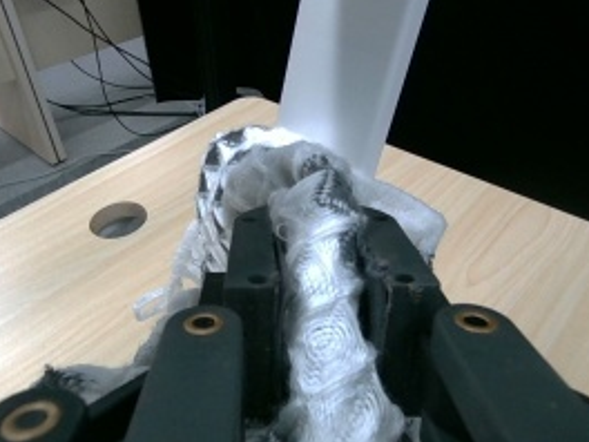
Q1. Calculate the distance from the point at (460, 199) to the cloth seen at (304, 213). Give it in cm. Format: JSON
A1. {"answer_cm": 36.3}

Q2. How far back from the lens is the cloth seen at (304, 213)? Give it in cm. Format: JSON
A2. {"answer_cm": 9.7}

Q3. For the point at (161, 170) and the point at (121, 155), whose distance to the camera is larger? Format: JSON
A3. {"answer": "point at (121, 155)"}

Q4. What's the depth to the point at (351, 112)? Give it in cm. Format: JSON
A4. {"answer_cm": 14.0}

